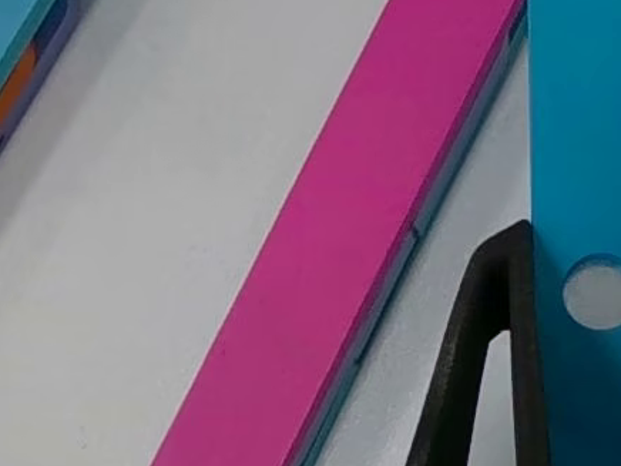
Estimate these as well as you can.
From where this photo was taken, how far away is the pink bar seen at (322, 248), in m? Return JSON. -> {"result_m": 0.149}
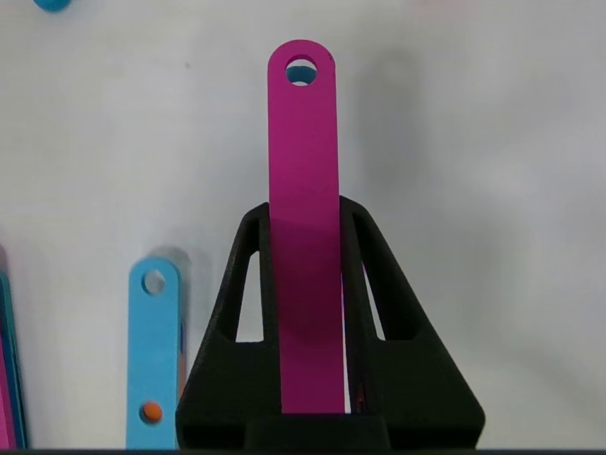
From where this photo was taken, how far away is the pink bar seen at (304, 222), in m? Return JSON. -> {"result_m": 0.118}
